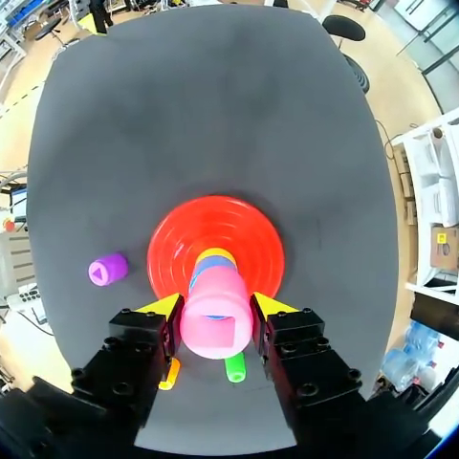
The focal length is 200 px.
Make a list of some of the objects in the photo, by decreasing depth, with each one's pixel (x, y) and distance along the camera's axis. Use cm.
- red plate: [235, 226], 23.3 cm
- green marker: [235, 367], 21.4 cm
- purple cylinder: [106, 270], 20.2 cm

